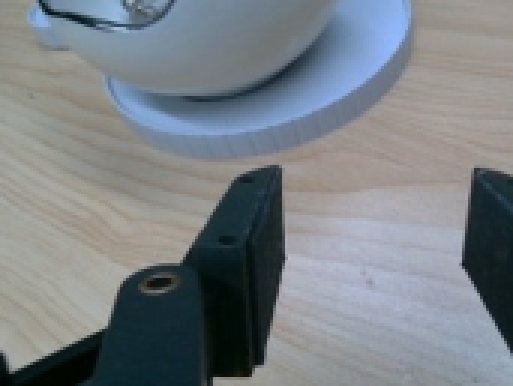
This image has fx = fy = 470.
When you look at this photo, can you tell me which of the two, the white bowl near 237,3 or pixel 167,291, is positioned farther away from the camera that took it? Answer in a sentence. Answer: Comparing the white bowl near 237,3 with pixel 167,291, the object at greater depth is the white bowl near 237,3.
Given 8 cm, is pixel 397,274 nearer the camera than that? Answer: No
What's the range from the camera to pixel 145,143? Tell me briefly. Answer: The range from the camera to pixel 145,143 is 24.3 cm.
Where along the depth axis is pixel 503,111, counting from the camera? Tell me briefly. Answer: Looking through the camera, pixel 503,111 is about 19.3 cm away.
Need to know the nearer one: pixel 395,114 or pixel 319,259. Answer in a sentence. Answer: Of pixel 395,114 and pixel 319,259, the lower depth value goes to pixel 319,259.
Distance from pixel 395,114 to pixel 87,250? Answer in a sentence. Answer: The direct distance between pixel 87,250 and pixel 395,114 works out to 14.6 cm.
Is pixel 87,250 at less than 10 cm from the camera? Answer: No
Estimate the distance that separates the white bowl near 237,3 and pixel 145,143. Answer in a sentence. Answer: The actual distance between the white bowl near 237,3 and pixel 145,143 is close to 10.0 cm.
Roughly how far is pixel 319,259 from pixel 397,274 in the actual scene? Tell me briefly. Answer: The straight-line distance between pixel 319,259 and pixel 397,274 is 3.0 cm.
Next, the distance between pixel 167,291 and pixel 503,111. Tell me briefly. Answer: The distance separating pixel 167,291 and pixel 503,111 is roughly 17.9 cm.
